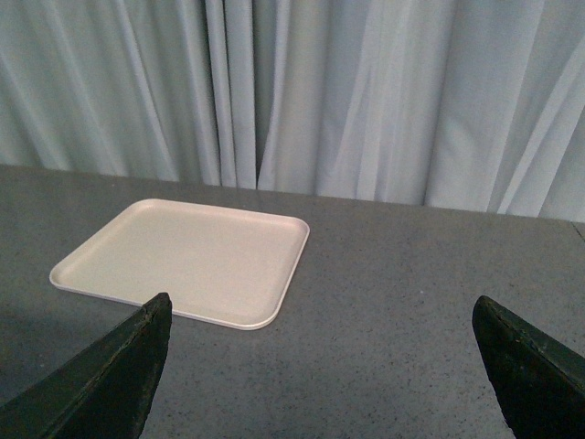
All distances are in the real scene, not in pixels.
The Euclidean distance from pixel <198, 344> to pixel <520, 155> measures 0.498 meters.
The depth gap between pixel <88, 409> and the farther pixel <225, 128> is 0.552 meters.
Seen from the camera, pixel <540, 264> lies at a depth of 0.484 meters.
